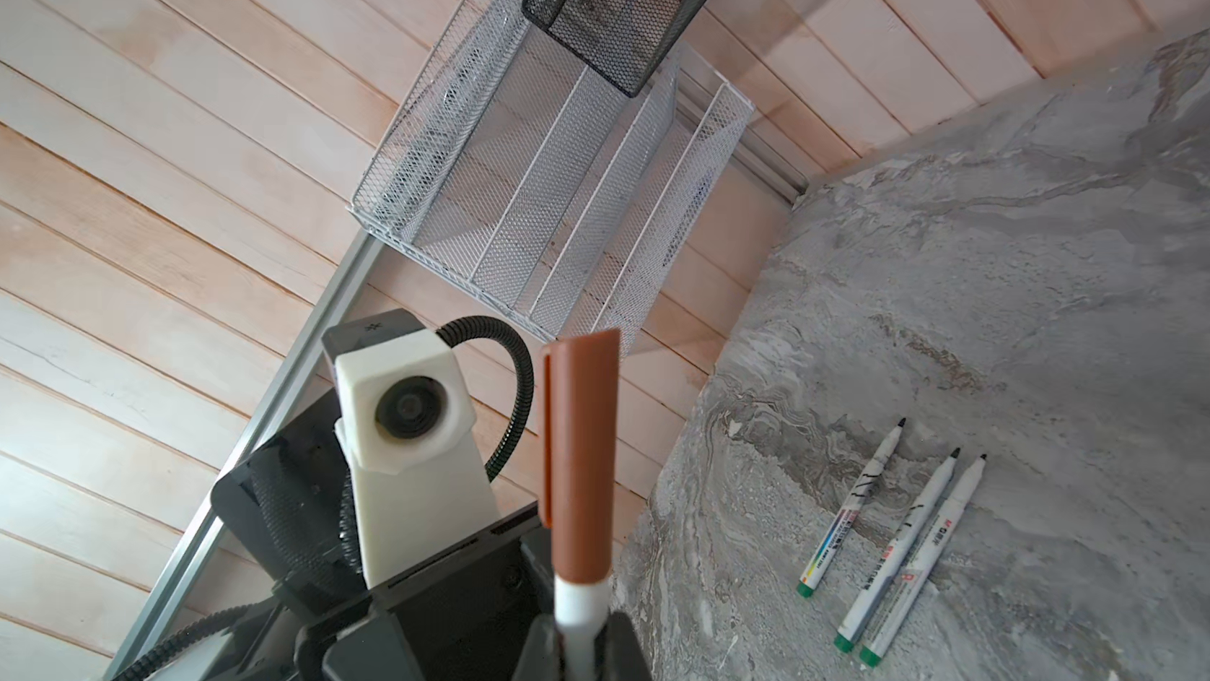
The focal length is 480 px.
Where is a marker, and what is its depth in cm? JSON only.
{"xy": [809, 579], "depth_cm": 34.7}
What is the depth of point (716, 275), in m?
0.675
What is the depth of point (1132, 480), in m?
0.225
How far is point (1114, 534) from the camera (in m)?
0.222
